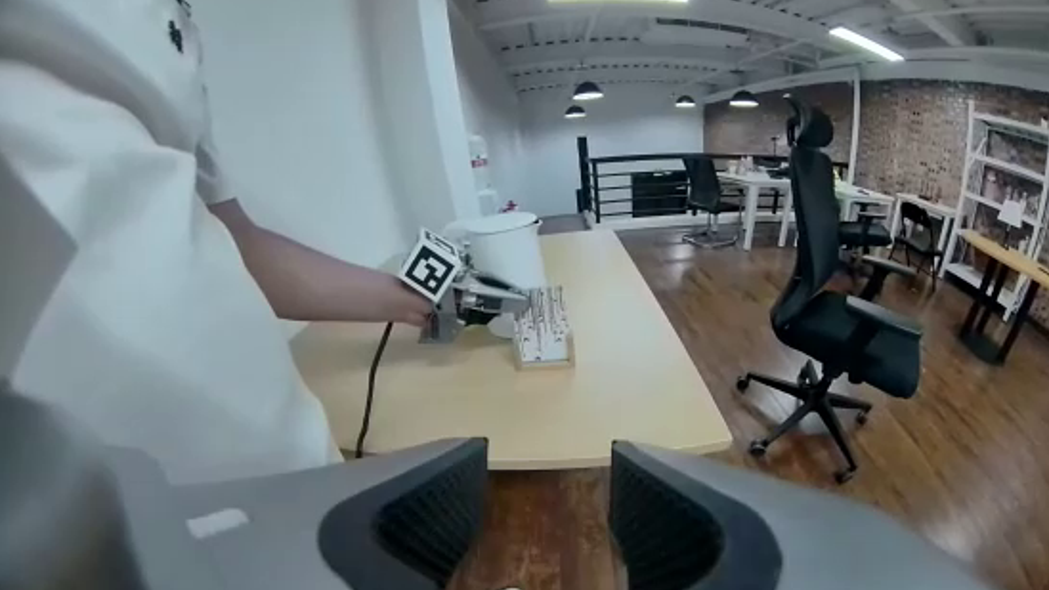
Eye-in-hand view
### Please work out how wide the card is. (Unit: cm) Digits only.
8.6

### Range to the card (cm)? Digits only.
46.0

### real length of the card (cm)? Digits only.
12.9

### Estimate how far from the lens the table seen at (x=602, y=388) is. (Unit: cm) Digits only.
42.3

